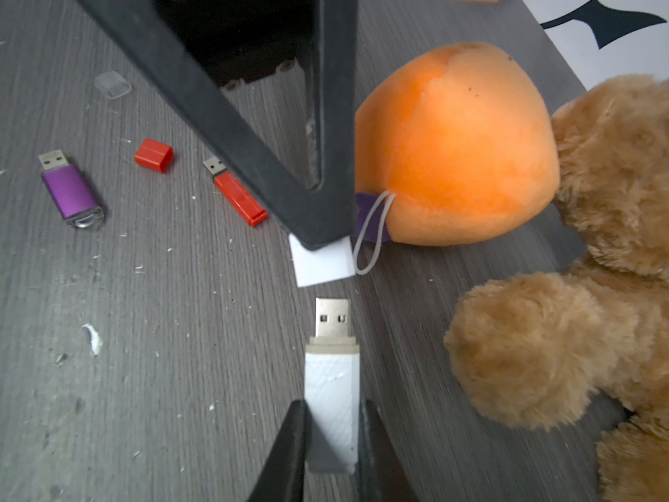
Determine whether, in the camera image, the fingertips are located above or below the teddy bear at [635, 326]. below
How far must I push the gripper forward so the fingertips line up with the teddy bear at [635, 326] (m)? approx. 0.044 m
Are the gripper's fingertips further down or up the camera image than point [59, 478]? up
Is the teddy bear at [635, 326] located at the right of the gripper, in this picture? yes
